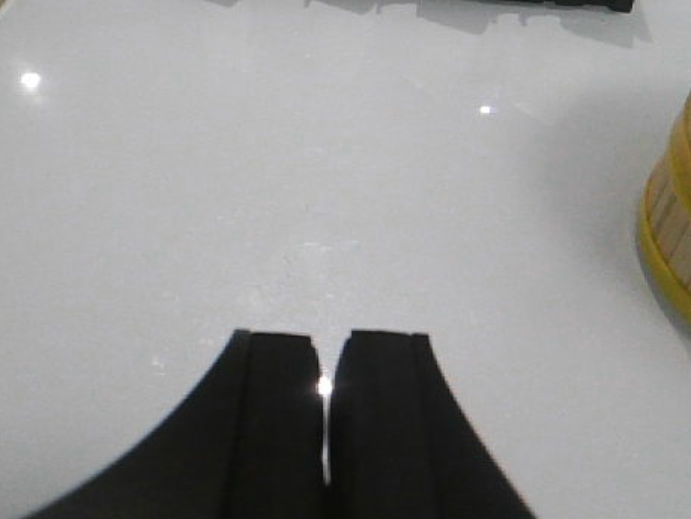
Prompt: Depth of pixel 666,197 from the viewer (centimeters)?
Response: 41.5

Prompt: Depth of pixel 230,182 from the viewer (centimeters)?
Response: 46.9

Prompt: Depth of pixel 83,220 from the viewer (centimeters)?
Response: 44.2

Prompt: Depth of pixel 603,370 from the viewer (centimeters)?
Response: 38.9

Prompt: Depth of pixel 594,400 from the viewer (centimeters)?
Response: 37.7

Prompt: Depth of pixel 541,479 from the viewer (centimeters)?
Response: 34.8

